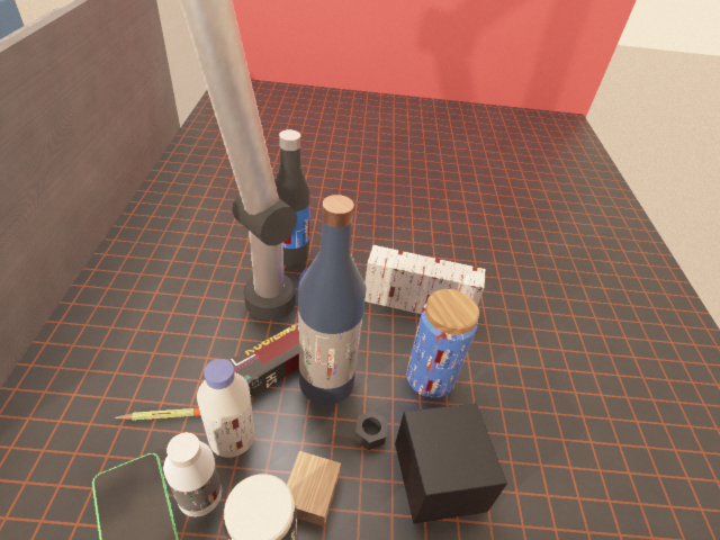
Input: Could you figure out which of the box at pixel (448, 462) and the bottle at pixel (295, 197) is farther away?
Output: bottle
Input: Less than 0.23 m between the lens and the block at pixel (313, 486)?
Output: no
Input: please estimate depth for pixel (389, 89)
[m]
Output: 1.373
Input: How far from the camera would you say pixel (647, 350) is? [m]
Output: 0.760
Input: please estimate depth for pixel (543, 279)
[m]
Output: 0.860
